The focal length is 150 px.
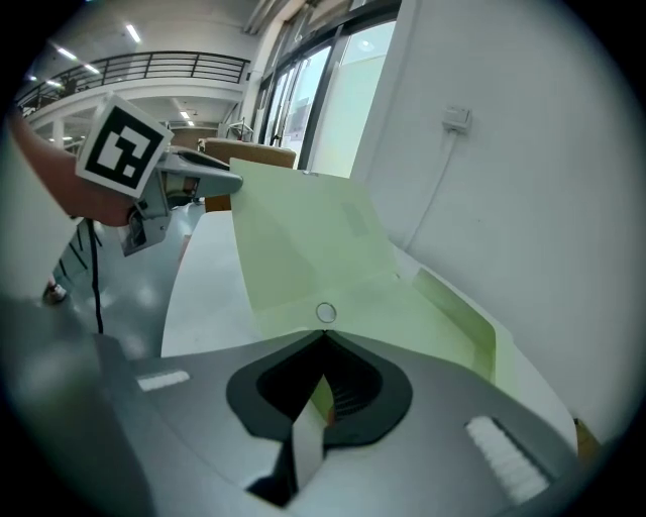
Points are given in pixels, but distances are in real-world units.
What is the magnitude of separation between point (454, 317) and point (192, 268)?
504mm

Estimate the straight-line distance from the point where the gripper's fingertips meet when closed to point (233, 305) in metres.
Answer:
0.144

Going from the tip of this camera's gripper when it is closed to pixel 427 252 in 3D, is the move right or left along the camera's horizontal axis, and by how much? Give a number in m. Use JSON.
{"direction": "right", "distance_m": 0.368}

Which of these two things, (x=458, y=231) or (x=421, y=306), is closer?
(x=421, y=306)

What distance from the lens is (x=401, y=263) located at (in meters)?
0.431

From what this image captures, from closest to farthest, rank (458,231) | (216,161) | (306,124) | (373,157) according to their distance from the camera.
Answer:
1. (216,161)
2. (458,231)
3. (373,157)
4. (306,124)

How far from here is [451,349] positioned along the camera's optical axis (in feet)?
0.631

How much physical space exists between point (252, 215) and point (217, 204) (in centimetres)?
72.6

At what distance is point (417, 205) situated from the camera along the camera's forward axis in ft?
1.590

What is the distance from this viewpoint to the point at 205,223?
34.7 centimetres

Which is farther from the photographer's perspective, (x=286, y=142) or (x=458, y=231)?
(x=286, y=142)

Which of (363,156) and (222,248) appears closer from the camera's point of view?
(222,248)

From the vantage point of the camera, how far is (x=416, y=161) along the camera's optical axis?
45.1 cm

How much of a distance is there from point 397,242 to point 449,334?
15.92 inches

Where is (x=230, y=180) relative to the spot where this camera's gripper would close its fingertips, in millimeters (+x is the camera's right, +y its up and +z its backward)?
(-113, 147, -58)

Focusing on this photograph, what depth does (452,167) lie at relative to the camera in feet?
1.201

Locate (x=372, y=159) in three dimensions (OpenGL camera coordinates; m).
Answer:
(0.202, 0.408, -0.573)

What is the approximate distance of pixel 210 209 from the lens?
699mm

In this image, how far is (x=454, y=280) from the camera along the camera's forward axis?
0.416m

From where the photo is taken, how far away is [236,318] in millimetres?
172

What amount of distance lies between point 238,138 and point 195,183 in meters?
3.326

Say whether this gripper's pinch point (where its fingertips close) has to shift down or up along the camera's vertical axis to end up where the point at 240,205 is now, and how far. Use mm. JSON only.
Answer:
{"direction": "up", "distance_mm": 122}

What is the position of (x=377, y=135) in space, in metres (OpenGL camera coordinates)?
(0.214, 0.496, -0.524)

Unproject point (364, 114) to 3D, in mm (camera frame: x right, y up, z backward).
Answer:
(285, 1018, -858)

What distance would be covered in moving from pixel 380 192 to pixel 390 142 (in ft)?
0.688

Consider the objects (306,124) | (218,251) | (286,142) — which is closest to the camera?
(218,251)

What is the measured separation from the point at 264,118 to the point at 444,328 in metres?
3.480
